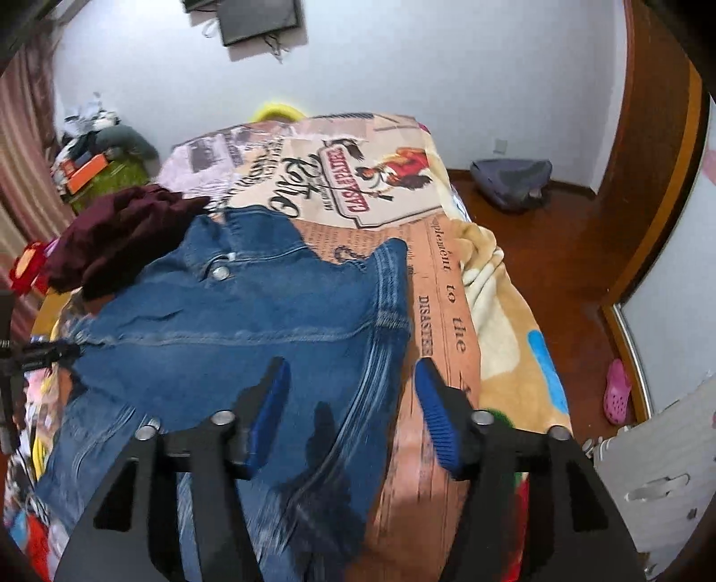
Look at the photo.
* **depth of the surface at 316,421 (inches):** 7
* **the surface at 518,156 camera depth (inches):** 51
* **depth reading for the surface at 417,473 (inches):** 6
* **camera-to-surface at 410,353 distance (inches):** 8
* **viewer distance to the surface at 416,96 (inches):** 44
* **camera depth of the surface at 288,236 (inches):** 14
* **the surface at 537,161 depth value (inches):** 43
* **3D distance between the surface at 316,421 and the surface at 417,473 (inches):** 3
